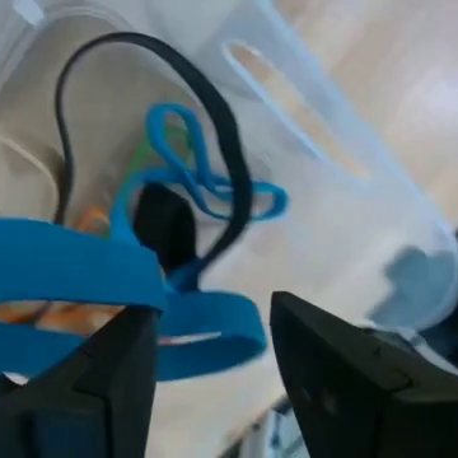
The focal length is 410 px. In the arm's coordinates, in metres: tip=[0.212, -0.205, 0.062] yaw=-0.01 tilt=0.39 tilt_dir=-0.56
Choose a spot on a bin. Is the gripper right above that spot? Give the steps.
Bin: at (374, 202)
Where the gripper would land: (160, 223)
Gap right in the picture ≈ 0.114 m
Gap up in the picture ≈ -0.019 m, ignoring height (the point only appears above the landing spot because of the viewpoint)
Picture right, in the arm's axes = (cos(yaw), sin(yaw)) = (cos(-0.01), sin(-0.01)) = (1.000, -0.010)
Picture up, in the arm's axes = (-sin(yaw), cos(yaw)) = (0.010, 1.000)
Move = gap right · picture right + gap up · picture up = 0.114 · (1.000, -0.010) + (-0.019) · (0.010, 1.000) = (0.114, -0.020) m
Goal = tip + move = (0.212, -0.205) + (0.114, -0.020) = (0.326, -0.225) m
Length of the move = √(0.114² + (-0.020)²) = 0.116 m
Lined up (within 0.02 m)? 0.116 ≥ 0.02, so no
